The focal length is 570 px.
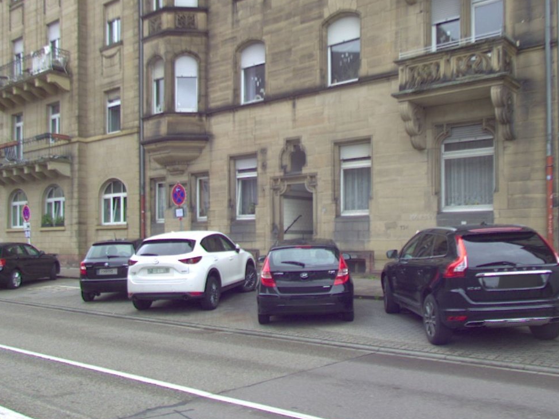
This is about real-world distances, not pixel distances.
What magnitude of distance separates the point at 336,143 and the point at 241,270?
489cm

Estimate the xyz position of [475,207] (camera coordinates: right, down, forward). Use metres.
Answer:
(4.88, -0.04, 14.29)

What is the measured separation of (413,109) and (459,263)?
7.44 m

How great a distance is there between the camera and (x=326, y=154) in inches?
661

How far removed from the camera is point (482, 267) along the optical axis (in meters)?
7.48

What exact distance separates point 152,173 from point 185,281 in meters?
11.0

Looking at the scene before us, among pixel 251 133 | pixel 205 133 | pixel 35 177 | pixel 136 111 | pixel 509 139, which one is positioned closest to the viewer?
pixel 509 139

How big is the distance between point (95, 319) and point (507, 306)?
26.8ft

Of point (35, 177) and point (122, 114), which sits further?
point (35, 177)

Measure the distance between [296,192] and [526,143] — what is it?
766 centimetres

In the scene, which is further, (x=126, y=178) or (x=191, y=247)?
(x=126, y=178)

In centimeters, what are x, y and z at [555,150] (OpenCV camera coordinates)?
(619, -129, 1294)

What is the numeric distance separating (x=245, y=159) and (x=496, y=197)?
8.20 metres

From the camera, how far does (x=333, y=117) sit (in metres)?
16.7

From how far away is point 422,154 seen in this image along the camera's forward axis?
49.0 feet

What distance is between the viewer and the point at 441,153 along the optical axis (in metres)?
14.8

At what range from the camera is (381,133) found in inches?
618

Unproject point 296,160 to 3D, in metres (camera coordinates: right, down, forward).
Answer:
(0.56, -1.57, 19.02)

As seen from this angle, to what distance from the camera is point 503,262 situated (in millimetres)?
7553

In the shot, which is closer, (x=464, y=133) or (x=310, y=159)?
(x=464, y=133)

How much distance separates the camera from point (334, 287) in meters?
9.73

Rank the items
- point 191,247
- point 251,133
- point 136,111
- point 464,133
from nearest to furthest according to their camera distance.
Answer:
point 191,247 < point 464,133 < point 251,133 < point 136,111

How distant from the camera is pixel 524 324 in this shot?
290 inches
